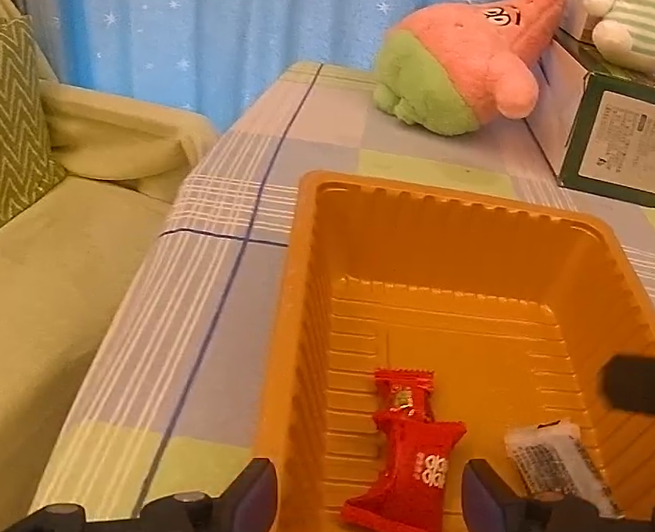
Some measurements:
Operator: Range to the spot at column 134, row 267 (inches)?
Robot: 36.9 in.
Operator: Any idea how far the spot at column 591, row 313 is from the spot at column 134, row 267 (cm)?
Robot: 76.4 cm.
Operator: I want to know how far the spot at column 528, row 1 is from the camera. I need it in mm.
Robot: 601 mm.
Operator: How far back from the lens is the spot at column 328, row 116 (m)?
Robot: 0.628 m.
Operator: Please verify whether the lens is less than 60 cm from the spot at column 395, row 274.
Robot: Yes.
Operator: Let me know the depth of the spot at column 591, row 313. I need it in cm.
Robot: 35.4 cm.
